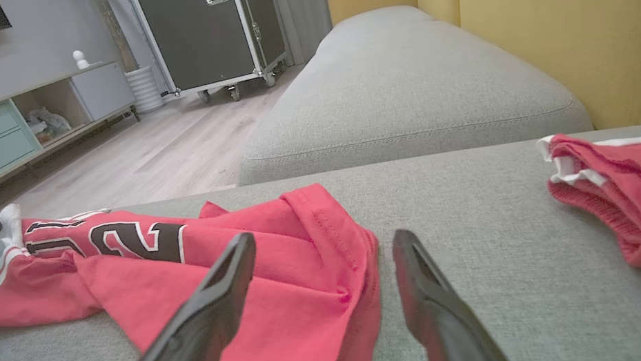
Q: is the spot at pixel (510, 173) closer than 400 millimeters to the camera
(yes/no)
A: Yes.
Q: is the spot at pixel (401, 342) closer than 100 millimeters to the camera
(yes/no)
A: No.
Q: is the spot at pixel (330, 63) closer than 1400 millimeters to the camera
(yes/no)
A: Yes.
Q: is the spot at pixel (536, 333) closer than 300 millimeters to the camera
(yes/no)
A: Yes.
